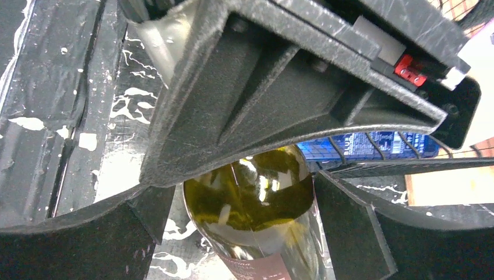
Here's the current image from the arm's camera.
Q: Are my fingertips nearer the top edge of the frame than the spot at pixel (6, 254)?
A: Yes
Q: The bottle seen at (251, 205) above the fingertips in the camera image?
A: No
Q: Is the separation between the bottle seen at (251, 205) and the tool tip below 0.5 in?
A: No
